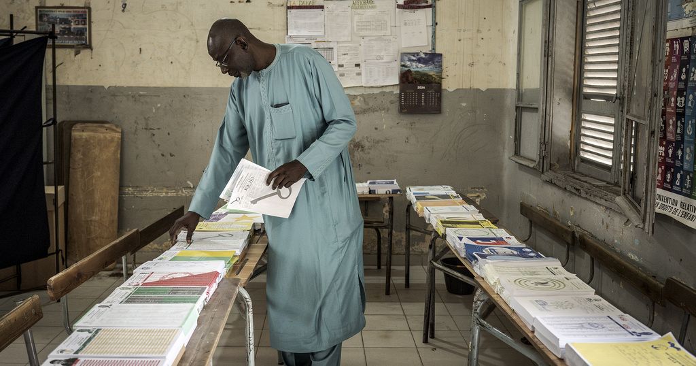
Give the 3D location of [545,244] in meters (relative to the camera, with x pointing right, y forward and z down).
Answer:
(1.41, 4.39, 0.44)

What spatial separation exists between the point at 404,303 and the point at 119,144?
2819 mm

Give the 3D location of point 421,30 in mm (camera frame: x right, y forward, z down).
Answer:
(640, 5402, -1331)

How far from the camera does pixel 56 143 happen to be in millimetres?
4438

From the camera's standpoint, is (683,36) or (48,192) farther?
(48,192)

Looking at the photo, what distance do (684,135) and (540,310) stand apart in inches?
45.0

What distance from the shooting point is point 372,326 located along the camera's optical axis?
414 cm

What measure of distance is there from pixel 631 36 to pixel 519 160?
80.5 inches

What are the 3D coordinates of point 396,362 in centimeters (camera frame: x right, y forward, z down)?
(28, 357, 104)

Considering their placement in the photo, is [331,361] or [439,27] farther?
[439,27]

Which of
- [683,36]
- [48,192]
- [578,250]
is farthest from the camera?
[48,192]

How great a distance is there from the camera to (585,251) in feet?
11.7

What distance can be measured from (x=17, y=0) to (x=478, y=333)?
16.0ft

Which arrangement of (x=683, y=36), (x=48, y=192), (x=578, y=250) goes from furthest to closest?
1. (x=48, y=192)
2. (x=578, y=250)
3. (x=683, y=36)

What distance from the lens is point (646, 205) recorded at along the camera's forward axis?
248cm

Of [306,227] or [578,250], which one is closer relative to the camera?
[306,227]

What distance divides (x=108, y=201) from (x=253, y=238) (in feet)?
9.22

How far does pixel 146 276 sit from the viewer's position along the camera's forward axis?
220cm

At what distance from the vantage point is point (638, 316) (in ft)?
10.2

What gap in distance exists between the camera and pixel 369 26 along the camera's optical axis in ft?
17.6

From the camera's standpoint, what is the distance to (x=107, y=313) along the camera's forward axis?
5.91 feet

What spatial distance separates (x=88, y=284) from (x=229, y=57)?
3375 mm

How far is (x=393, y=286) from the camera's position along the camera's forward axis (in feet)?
16.4
